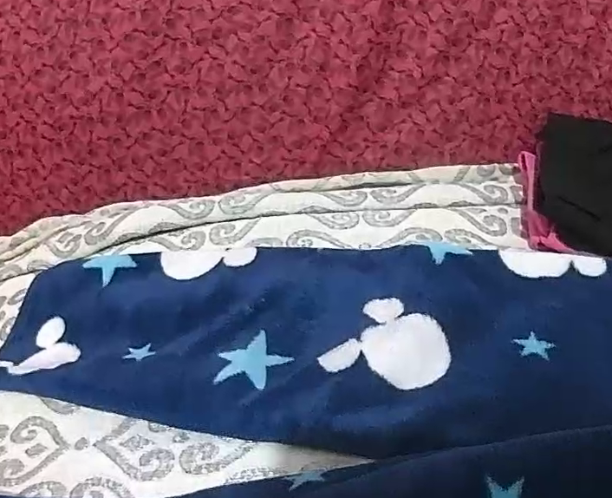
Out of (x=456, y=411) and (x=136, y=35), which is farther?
(x=136, y=35)

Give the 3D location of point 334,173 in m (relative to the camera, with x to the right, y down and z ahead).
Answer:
(0.027, -0.077, 0.543)

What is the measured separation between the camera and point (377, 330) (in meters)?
0.328

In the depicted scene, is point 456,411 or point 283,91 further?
point 283,91

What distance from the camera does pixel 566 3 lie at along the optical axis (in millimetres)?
466

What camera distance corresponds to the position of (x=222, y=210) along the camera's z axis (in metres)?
0.477

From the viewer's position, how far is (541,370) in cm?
28.0

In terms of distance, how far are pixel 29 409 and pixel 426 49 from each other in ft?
1.498

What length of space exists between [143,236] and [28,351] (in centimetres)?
15.3

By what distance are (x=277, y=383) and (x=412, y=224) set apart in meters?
0.207

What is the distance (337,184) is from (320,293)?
0.180 meters

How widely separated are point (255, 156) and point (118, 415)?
0.302m

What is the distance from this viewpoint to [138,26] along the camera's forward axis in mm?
468

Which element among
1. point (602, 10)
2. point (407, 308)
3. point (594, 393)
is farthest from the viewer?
point (602, 10)

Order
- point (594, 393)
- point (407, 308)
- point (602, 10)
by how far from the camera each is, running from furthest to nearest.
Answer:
point (602, 10), point (407, 308), point (594, 393)

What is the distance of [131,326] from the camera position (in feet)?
1.266

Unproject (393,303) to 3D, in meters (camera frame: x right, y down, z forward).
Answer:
(0.058, 0.036, 0.352)

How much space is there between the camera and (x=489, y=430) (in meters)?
0.252

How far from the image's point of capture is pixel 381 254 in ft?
1.307

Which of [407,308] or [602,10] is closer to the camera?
[407,308]

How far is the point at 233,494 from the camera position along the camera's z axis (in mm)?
220

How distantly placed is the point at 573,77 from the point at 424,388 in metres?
0.411

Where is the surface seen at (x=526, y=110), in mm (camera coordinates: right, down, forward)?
(225, -156, 526)
